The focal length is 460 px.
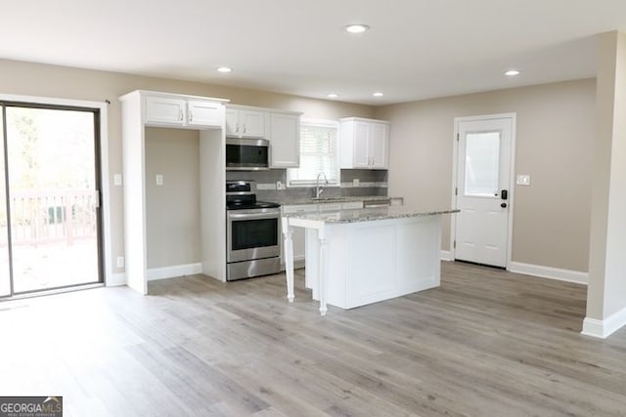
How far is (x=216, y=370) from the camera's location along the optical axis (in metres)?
3.17

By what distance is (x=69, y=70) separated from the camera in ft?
16.4

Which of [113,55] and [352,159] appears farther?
[352,159]

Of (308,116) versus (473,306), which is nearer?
(473,306)

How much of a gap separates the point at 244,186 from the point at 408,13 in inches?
138

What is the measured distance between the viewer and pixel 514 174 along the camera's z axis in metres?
6.32

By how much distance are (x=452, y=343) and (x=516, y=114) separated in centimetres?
386

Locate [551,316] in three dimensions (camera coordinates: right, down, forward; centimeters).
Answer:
(227, 103, 441)

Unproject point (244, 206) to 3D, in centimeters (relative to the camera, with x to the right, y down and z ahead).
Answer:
(-86, -2, 577)

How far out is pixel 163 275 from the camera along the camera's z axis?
5848mm

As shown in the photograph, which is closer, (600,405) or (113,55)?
(600,405)

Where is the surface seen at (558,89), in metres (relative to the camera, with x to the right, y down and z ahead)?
(3.12, -1.51, 5.86)

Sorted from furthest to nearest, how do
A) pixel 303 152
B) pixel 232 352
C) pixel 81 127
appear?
pixel 303 152 → pixel 81 127 → pixel 232 352

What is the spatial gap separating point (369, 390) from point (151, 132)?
410cm

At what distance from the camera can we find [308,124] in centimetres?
716

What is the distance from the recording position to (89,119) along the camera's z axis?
526 centimetres

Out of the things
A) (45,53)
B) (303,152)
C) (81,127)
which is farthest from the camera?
(303,152)

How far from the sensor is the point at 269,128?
6254mm

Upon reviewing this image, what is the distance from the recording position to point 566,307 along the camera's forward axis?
4719 mm

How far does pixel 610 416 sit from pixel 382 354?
56.6 inches

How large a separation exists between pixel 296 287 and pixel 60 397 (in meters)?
2.94

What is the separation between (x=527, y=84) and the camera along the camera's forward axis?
238 inches

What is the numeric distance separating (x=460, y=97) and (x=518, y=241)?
2.29 meters
